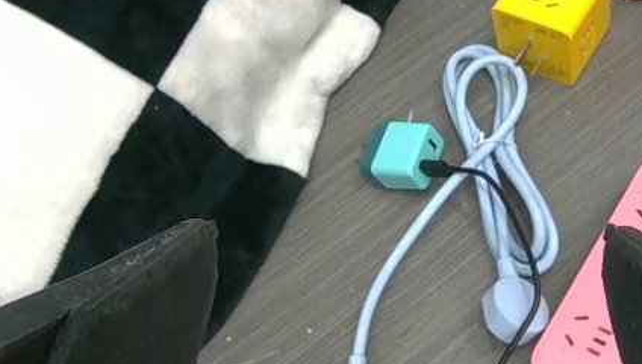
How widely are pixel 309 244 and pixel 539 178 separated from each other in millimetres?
161

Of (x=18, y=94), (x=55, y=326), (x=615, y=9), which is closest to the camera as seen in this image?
(x=55, y=326)

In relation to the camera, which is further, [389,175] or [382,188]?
[382,188]

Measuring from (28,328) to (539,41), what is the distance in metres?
0.386

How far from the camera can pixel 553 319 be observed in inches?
13.52

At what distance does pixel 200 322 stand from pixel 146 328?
29 millimetres

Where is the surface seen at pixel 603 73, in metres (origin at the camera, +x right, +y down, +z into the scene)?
(0.197, -0.075, 0.431)

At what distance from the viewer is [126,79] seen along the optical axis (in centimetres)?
38.2

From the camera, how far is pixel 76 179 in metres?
0.372

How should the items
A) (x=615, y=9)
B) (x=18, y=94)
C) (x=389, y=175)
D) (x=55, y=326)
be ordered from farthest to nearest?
1. (x=615, y=9)
2. (x=389, y=175)
3. (x=18, y=94)
4. (x=55, y=326)

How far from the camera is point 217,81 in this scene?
0.416 m

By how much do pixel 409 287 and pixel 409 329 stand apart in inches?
1.07

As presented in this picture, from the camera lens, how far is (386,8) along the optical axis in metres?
0.511

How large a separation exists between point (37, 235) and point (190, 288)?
0.833 ft

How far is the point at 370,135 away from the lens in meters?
0.446

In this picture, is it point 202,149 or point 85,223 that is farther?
point 202,149

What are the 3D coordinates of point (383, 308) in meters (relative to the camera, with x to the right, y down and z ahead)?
(0.041, 0.079, 0.413)

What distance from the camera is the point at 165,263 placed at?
0.127 meters

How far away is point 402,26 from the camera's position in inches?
20.21

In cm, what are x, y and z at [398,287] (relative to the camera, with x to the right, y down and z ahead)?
(5.1, 6.7, 41.6)

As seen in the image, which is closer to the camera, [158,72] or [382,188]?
[158,72]

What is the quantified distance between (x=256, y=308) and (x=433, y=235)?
12.6 centimetres

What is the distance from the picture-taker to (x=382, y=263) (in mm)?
427
